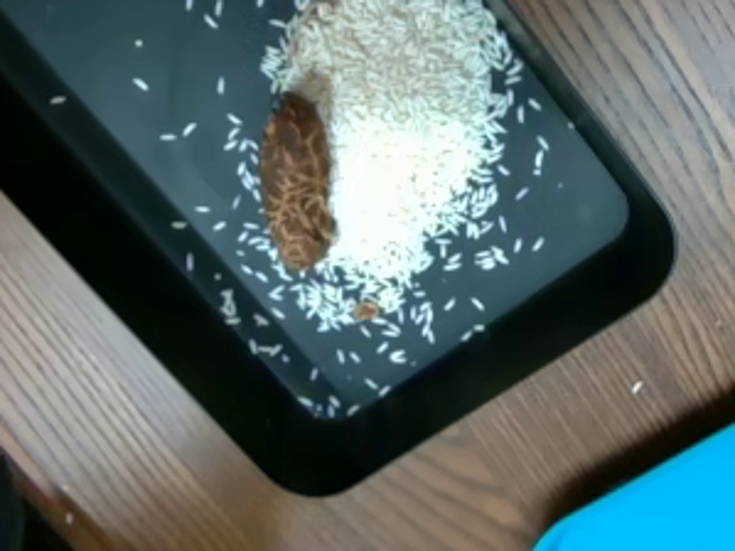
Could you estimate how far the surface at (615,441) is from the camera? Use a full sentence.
The distance from the camera to the surface at (615,441) comes out to 34.2 centimetres.
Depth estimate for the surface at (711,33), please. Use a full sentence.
Measured from the camera, the surface at (711,33) is 27.3 centimetres away.
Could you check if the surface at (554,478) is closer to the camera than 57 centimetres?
yes
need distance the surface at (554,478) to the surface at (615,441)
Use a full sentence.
Going straight from the surface at (554,478) to the surface at (615,441) covers 3.2 centimetres.
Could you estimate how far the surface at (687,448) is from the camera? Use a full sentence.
The image puts the surface at (687,448) at a depth of 33.1 centimetres.
